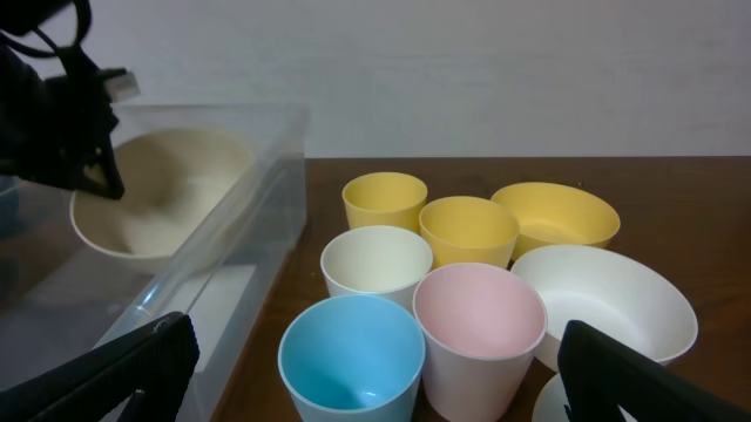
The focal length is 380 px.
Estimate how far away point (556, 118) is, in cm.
57.0
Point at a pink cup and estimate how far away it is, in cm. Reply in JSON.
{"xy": [481, 317], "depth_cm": 26.1}
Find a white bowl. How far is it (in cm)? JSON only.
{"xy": [181, 164], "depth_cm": 43.1}
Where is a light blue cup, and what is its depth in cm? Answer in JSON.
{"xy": [353, 340], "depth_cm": 24.4}
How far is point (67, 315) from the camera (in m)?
0.337
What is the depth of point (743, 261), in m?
0.369
